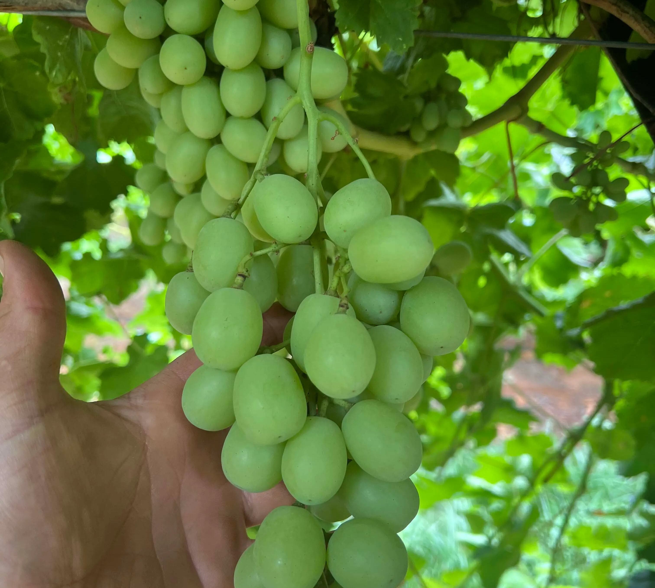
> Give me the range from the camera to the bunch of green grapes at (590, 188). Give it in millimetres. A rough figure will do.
756 millimeters.
